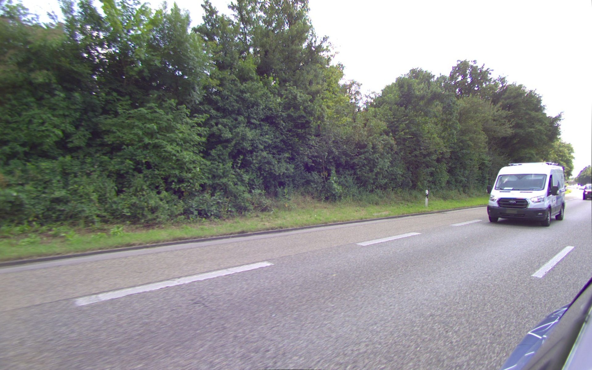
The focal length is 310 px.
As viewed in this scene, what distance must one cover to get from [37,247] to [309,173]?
13733 mm

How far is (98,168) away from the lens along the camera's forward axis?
9510 mm

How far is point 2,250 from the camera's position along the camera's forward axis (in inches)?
232

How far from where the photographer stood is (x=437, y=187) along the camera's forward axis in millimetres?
24581

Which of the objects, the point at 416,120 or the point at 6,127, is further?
the point at 416,120

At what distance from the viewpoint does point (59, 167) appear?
8948 mm

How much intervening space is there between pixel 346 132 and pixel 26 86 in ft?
52.9

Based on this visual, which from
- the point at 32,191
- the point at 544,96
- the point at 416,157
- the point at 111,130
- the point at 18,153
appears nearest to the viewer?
the point at 32,191

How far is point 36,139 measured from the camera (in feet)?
29.1

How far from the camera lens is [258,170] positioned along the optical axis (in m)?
14.1

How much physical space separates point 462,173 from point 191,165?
26526mm

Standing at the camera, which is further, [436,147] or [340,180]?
[436,147]

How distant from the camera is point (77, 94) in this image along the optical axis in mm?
9186

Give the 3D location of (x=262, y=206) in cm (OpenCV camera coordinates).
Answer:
(-121, 101, 1267)

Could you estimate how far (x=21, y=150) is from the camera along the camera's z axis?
8.51 m

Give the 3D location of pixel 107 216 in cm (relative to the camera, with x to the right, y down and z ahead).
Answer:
(-531, 97, 881)

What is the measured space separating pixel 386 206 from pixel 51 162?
48.7ft

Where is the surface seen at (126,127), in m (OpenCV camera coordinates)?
(-5.56, -1.74, 10.28)

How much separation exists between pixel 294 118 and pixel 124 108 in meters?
7.77

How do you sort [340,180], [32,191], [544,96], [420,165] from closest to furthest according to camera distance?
[32,191], [340,180], [420,165], [544,96]

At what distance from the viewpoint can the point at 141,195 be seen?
9.51 metres

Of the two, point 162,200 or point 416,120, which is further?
point 416,120

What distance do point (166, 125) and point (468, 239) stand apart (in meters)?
10.3
